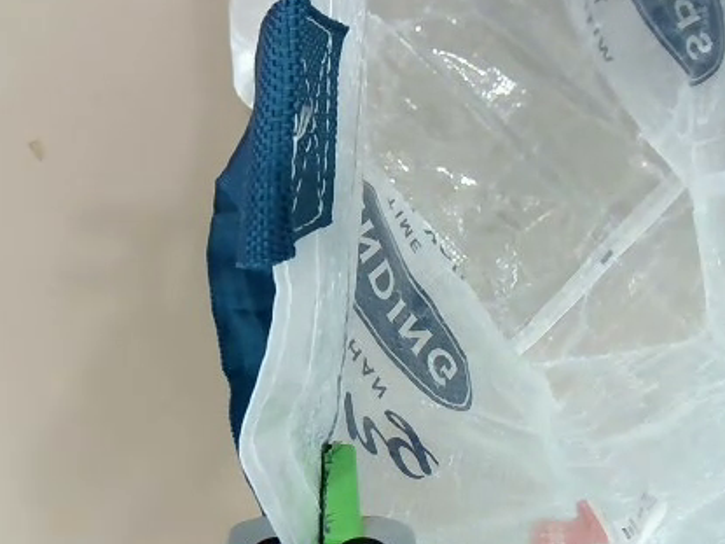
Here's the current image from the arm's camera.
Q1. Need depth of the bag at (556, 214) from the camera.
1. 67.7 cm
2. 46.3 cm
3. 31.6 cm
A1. 3.

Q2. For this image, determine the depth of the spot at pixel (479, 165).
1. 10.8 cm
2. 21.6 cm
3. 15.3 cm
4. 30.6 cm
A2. 4.

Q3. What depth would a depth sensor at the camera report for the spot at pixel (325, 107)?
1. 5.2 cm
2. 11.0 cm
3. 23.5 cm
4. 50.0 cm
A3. 2.

